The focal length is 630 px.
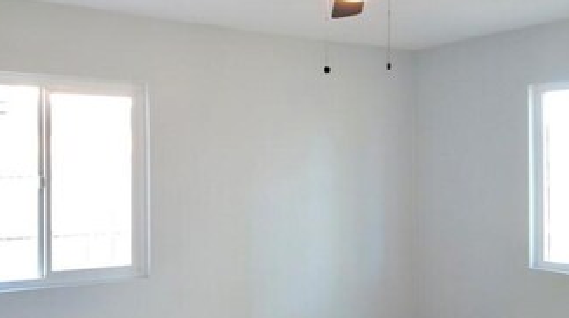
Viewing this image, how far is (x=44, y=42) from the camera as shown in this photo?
11.3ft

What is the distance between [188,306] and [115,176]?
0.93 m

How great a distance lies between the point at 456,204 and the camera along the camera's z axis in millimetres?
4593

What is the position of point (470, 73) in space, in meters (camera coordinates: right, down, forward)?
(1.33, -0.61, 4.50)

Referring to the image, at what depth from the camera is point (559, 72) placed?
395 cm

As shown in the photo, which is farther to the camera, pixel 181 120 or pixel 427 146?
pixel 427 146

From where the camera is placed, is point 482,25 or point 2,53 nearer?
point 2,53

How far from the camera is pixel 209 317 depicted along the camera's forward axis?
395 centimetres

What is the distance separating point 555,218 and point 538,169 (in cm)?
33

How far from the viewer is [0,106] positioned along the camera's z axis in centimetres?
344

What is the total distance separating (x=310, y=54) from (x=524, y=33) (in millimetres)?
1421

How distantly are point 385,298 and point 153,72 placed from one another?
241 centimetres

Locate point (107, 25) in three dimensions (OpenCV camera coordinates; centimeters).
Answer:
(-104, -78, 364)

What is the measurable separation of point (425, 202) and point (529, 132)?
40.5 inches

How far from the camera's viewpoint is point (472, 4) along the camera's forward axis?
353 cm

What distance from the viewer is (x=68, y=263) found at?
358cm

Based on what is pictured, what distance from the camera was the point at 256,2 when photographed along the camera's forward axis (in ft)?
11.3

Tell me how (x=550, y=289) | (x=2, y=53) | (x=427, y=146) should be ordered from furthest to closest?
(x=427, y=146)
(x=550, y=289)
(x=2, y=53)

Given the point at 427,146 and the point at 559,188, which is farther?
the point at 427,146

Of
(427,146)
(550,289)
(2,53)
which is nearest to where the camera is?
(2,53)

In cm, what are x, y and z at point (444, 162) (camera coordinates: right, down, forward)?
(119, 3, 470)

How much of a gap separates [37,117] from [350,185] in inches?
87.4

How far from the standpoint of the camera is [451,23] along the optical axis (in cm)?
398
